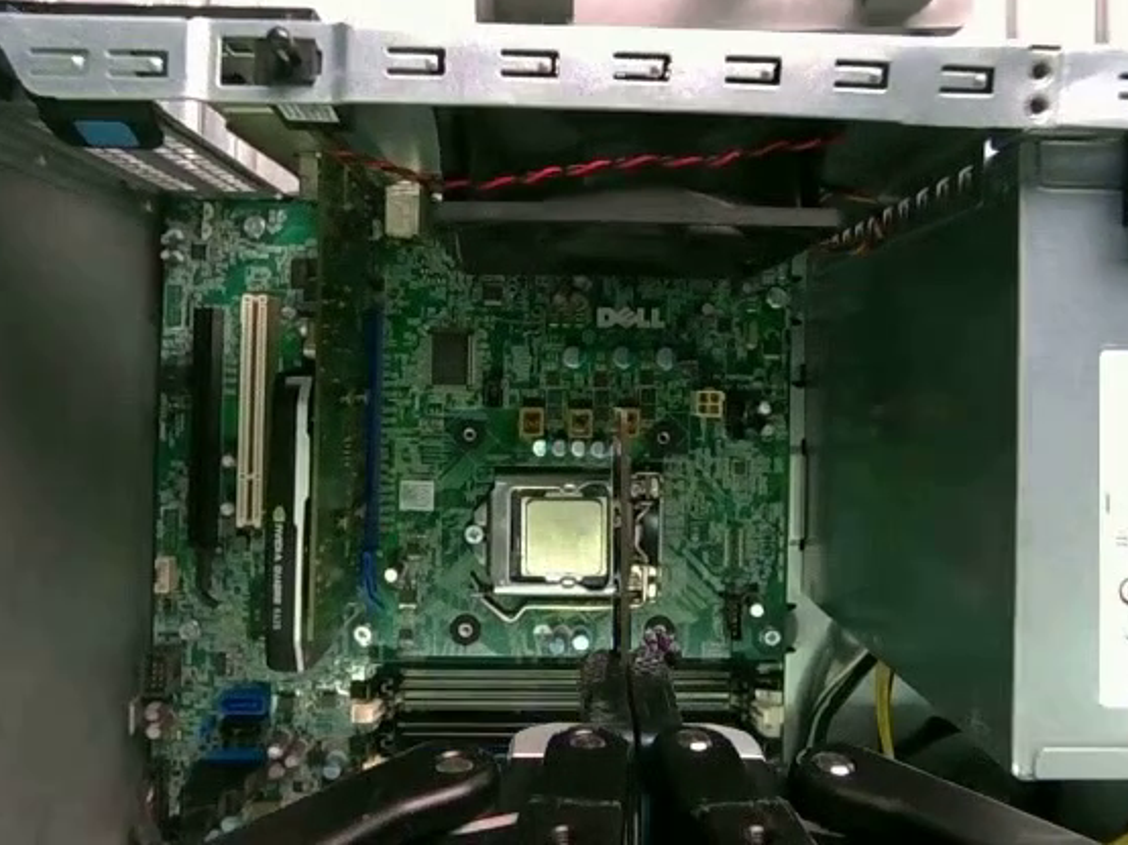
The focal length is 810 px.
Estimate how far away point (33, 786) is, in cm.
24.3
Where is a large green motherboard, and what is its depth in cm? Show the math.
Location: (469, 396)
Edge pixels: (160, 483), (787, 507)
Size in the image = sqrt((787 - 160)^2 + (507 - 483)^2) = 627 px
Actual size ≈ 24.2 cm
Depth = focal length * actual size / size in the image = 810 * 24.2 / 627 = 31.3 cm
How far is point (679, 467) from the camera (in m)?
0.32
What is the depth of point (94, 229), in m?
0.27
